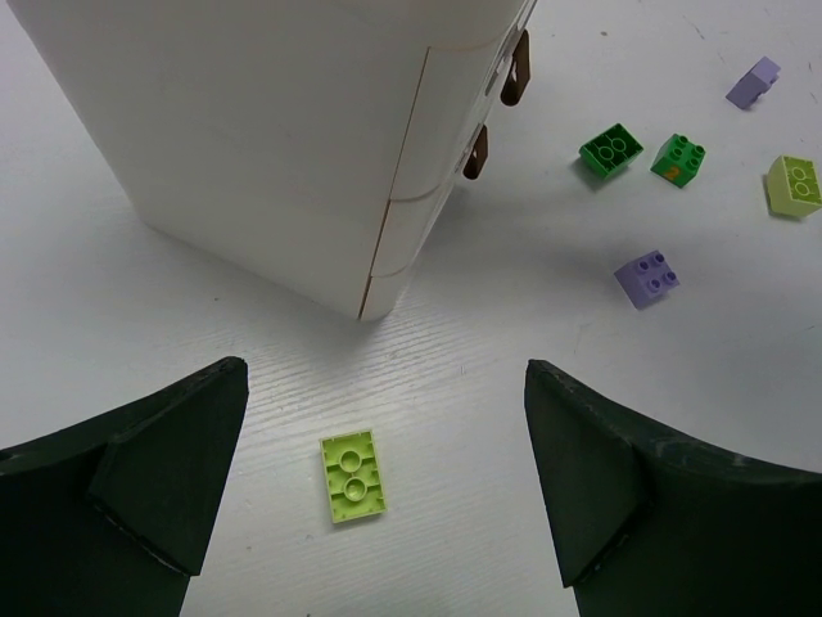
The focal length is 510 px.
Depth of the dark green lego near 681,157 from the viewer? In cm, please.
42
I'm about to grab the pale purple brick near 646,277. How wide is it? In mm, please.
37
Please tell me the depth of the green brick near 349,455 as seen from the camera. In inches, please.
12
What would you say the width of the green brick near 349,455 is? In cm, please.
3
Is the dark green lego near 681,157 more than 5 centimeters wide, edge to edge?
No.
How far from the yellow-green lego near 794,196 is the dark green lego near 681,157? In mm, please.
107
